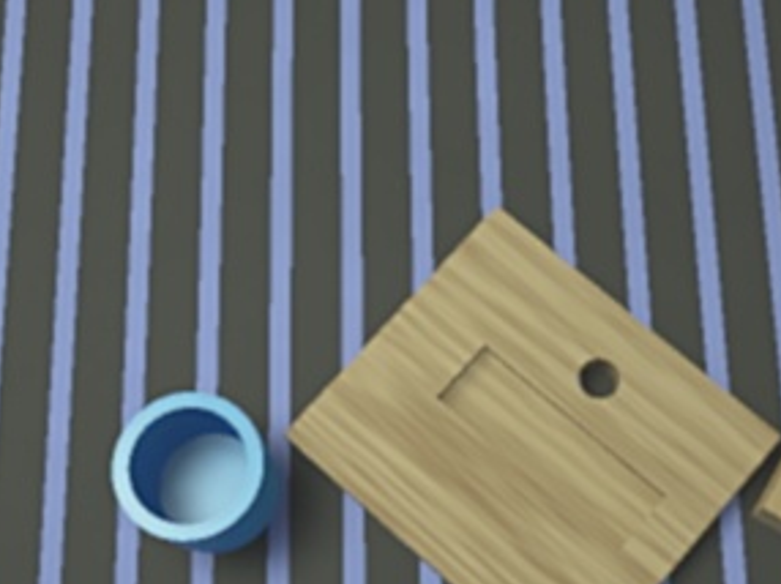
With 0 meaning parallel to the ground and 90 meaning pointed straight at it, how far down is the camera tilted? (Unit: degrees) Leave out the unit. 71
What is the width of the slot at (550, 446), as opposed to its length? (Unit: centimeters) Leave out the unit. 2.6
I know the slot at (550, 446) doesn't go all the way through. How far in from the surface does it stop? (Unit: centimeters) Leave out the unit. 0.6
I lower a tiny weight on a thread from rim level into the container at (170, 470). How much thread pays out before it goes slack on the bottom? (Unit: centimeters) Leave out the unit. 3.9
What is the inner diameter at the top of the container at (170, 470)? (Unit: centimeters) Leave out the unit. 3.9
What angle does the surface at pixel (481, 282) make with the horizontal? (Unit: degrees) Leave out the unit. 0
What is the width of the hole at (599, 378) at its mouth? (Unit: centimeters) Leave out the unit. 1.5
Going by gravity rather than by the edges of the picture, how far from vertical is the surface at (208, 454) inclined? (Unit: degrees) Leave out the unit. 90
